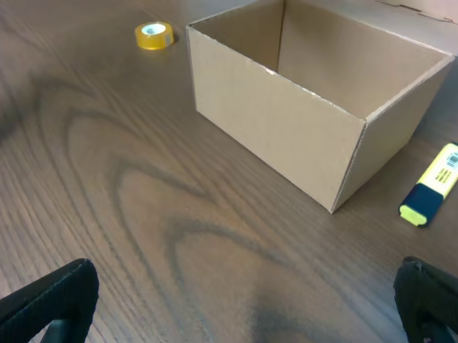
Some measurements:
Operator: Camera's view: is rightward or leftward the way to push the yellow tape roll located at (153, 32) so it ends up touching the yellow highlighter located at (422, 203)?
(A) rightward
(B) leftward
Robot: (A) rightward
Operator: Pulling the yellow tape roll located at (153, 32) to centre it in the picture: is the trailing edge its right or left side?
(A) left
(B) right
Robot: (A) left
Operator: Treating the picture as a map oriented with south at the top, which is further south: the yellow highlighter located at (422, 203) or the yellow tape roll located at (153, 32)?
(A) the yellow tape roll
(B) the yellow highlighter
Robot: (A) the yellow tape roll
